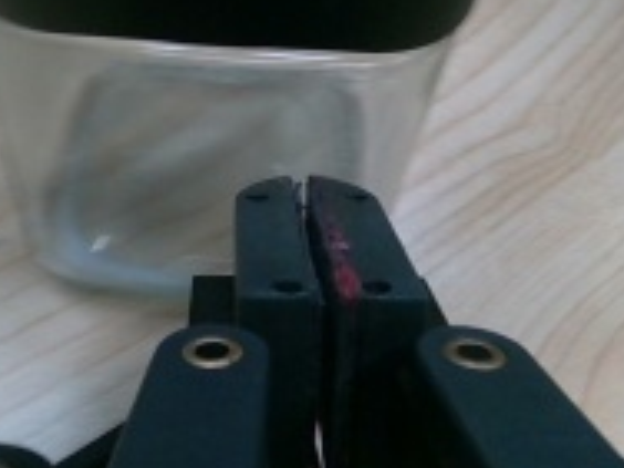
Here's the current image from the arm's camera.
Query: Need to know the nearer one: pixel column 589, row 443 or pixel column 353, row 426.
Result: pixel column 589, row 443
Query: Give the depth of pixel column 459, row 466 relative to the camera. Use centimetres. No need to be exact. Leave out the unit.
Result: 7
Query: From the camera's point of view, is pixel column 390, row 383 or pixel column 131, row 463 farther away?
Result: pixel column 390, row 383
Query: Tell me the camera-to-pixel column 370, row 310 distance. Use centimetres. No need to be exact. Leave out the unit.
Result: 8
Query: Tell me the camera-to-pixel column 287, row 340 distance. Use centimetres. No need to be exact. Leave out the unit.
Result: 8
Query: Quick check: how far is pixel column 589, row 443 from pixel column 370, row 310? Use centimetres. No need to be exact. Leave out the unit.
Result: 3
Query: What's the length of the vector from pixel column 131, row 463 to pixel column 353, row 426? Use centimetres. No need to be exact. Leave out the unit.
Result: 3
